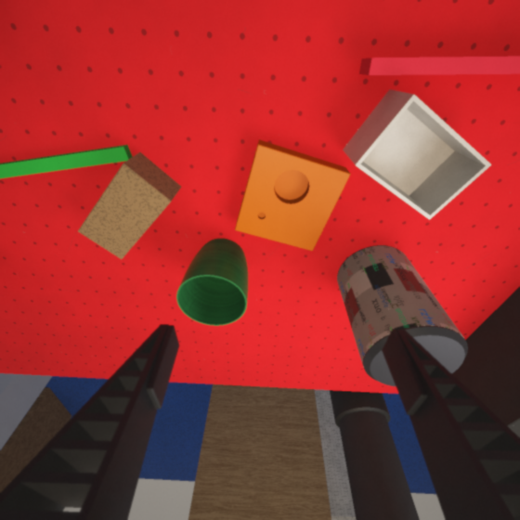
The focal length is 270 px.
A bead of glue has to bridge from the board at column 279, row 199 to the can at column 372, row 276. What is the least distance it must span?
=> Approx. 4.2 cm
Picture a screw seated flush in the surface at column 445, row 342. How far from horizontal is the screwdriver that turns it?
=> Approx. 89°
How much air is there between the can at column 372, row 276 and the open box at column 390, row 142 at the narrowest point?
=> Approx. 4.8 cm
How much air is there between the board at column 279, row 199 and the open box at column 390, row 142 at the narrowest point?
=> Approx. 0.9 cm
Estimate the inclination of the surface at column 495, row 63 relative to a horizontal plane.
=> Approx. 0°
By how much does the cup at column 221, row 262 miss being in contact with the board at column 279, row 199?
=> Approx. 1.8 cm
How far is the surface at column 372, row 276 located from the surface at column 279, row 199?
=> Approx. 10.5 cm
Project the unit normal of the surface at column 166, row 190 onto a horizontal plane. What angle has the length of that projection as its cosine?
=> Approx. 1°
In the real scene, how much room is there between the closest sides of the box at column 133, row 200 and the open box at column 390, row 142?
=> Approx. 14.0 cm
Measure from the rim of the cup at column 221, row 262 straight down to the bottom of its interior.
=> Approx. 5.9 cm
